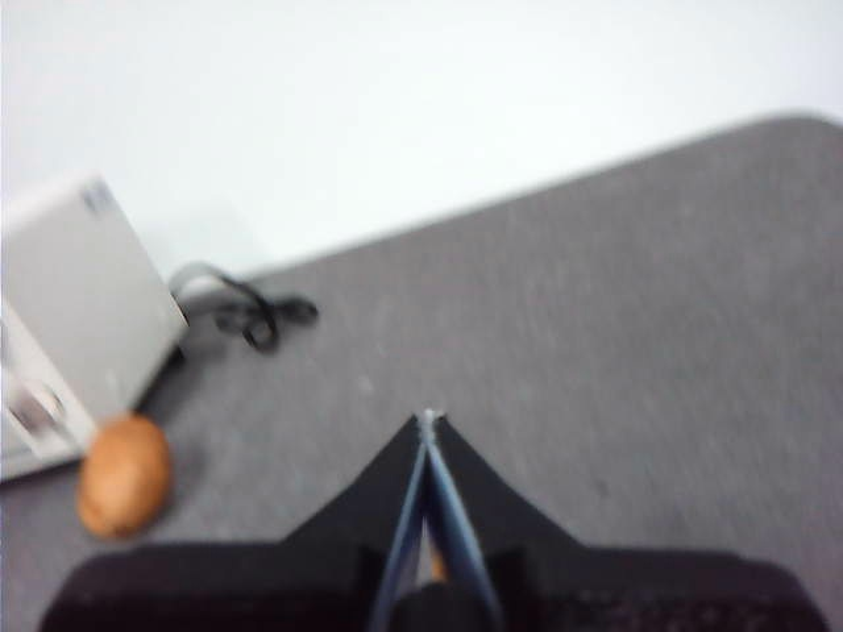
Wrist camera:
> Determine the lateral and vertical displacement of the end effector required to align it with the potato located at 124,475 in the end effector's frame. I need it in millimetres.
206mm to the left, then 174mm down.
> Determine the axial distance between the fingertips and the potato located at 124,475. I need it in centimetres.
22.0cm.
